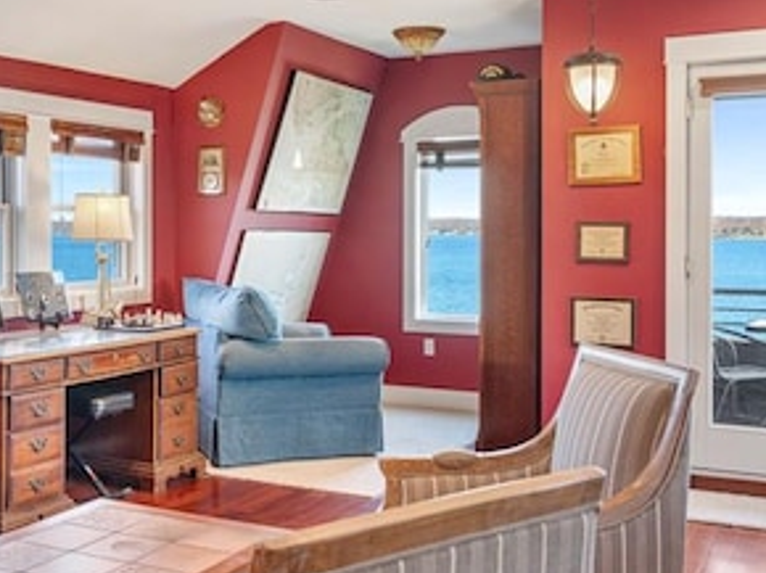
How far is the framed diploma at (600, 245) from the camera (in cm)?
539.5
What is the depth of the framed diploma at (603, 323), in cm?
539.1
